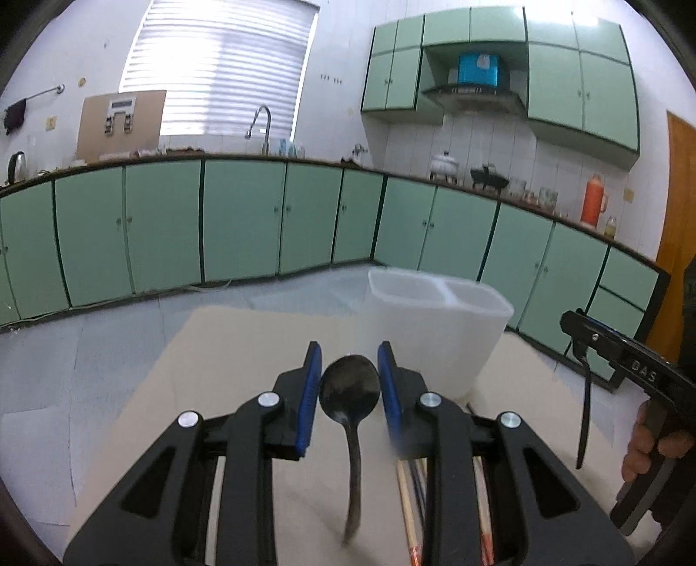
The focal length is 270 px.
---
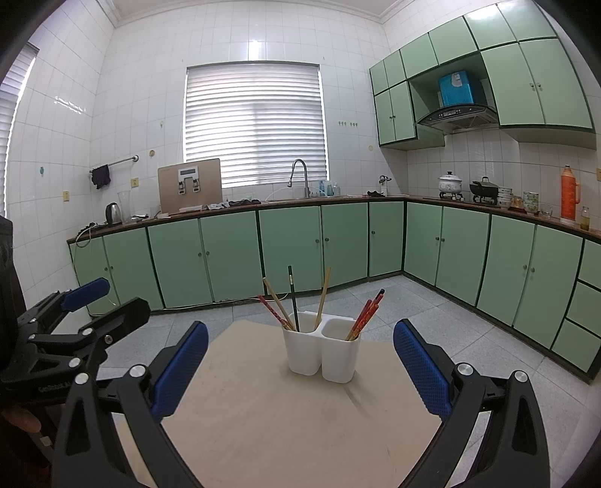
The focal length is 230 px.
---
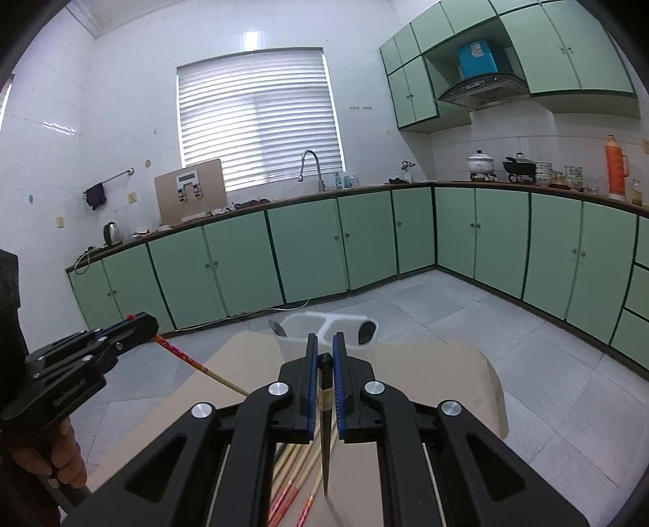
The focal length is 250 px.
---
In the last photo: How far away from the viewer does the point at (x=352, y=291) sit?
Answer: 1957 millimetres, roughly.
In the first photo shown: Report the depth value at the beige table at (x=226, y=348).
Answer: The camera is 296 millimetres from the beige table at (x=226, y=348).
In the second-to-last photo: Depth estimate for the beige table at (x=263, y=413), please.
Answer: That's 346 millimetres.
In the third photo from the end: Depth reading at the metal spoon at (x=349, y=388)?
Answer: Around 110 millimetres.
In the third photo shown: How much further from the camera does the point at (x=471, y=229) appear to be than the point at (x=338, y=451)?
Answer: Close to 1305 millimetres.
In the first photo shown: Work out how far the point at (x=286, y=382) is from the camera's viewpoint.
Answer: It's 93 millimetres away.
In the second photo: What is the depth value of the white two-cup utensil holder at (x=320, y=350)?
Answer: Roughly 407 millimetres.
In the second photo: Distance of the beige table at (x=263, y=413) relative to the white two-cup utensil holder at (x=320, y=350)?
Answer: Somewhere around 164 millimetres.
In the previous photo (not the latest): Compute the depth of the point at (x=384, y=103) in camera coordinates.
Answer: Approximately 2016 millimetres.
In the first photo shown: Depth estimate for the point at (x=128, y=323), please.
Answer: It's 963 millimetres away.
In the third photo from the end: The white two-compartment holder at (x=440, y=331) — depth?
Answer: The depth is 233 millimetres.
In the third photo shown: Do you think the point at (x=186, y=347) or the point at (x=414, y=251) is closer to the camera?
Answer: The point at (x=186, y=347) is closer to the camera.
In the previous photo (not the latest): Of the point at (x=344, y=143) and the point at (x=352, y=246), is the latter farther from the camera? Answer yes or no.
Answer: No.
